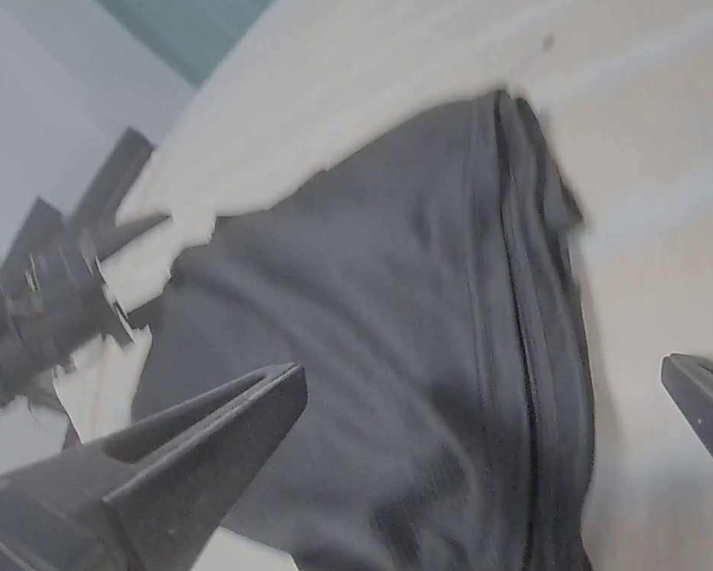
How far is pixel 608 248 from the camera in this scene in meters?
0.11

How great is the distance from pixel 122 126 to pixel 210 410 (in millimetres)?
2661

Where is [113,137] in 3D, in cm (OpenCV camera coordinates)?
(-148.2, -75.8, 214.5)

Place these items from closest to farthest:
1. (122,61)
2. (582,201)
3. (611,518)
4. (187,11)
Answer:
1. (611,518)
2. (582,201)
3. (187,11)
4. (122,61)

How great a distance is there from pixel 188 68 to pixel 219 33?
17.77 inches

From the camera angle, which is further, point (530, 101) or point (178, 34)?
point (178, 34)

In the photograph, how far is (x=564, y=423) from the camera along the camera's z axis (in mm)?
99

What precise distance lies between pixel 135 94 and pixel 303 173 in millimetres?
2521

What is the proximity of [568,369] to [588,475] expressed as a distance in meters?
0.03

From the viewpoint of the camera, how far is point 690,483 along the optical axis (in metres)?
0.07

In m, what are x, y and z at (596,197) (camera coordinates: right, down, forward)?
(0.083, -0.028, 0.118)

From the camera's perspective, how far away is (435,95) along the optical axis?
21.5 centimetres

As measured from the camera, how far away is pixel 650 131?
10.7cm

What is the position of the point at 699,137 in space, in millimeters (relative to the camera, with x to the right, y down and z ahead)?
(114, -44, 92)

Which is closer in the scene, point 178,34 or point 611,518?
point 611,518

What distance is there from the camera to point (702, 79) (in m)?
0.09

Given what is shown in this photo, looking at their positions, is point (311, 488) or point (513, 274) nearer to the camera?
point (513, 274)

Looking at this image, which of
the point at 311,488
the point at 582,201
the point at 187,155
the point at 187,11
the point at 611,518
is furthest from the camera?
the point at 187,11

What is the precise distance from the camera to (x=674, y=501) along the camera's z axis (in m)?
0.08

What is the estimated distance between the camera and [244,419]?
86mm

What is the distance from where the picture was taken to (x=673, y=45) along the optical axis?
105 mm

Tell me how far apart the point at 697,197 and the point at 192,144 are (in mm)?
796

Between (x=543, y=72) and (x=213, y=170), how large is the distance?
1.464 ft
